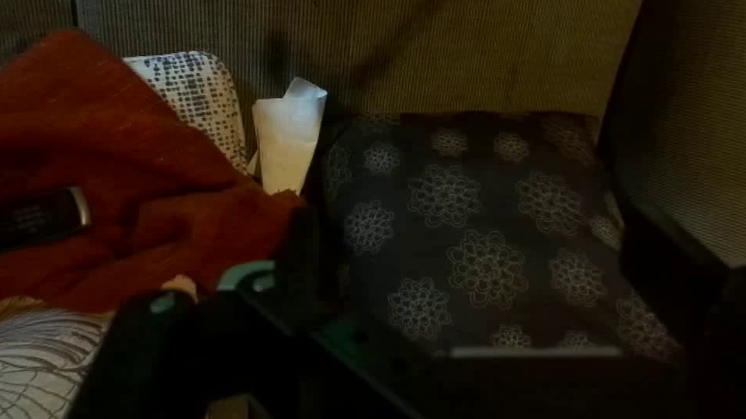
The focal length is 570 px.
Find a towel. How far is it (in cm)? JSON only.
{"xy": [53, 124], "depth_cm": 58.9}
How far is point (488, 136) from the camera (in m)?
0.840
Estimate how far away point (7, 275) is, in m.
0.578
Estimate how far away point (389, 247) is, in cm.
72.6
